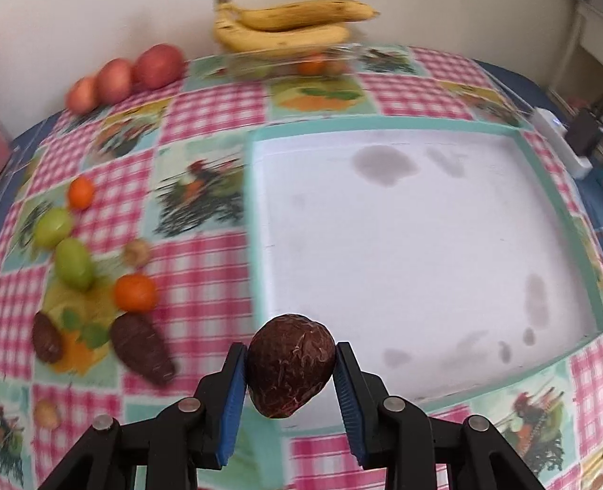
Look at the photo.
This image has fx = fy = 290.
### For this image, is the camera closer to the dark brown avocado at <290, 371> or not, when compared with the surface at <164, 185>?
Yes

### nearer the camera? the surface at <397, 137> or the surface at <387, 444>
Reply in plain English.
Of the surface at <397, 137> and the surface at <387, 444>, the one in front from the camera's view is the surface at <387, 444>.

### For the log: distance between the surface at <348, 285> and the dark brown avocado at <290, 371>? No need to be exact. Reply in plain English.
The real-world distance between the surface at <348, 285> and the dark brown avocado at <290, 371> is approximately 10 cm.

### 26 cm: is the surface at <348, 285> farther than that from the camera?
No

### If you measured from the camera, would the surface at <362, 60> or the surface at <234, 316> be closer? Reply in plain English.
Depth-wise, of the surface at <362, 60> and the surface at <234, 316>, the nearer is the surface at <234, 316>.

